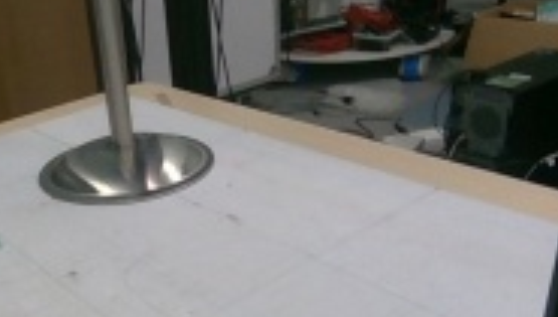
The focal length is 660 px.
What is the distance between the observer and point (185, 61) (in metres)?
1.49

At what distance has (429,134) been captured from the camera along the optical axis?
223.8 centimetres

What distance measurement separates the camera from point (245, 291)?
0.37m

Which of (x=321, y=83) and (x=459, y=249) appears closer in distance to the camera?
(x=459, y=249)

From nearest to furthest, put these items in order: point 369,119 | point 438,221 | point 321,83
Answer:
1. point 438,221
2. point 369,119
3. point 321,83

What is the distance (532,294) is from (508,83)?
4.565 feet

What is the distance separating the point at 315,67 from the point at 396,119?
0.67 meters

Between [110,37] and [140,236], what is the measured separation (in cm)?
17.1

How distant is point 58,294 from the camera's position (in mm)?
367

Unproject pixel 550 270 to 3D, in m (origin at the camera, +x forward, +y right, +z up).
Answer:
(0.387, 0.146, -0.063)

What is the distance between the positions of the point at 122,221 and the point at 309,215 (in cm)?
13.0

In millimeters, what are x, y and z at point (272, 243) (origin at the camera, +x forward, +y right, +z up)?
(420, -5, -54)

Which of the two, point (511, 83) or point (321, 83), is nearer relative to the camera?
point (511, 83)

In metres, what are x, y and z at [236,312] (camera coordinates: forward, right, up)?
(0.349, -0.023, -0.083)

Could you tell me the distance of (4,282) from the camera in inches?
14.93

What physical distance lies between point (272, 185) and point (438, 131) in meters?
1.84

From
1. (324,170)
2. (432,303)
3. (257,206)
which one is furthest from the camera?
(324,170)

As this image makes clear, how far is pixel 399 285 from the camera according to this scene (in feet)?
1.23

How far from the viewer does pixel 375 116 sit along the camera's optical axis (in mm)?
2589

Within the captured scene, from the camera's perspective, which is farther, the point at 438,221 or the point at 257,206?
the point at 257,206

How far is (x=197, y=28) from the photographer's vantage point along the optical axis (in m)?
1.46

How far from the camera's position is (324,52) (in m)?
3.00

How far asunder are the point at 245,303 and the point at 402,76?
2.75m
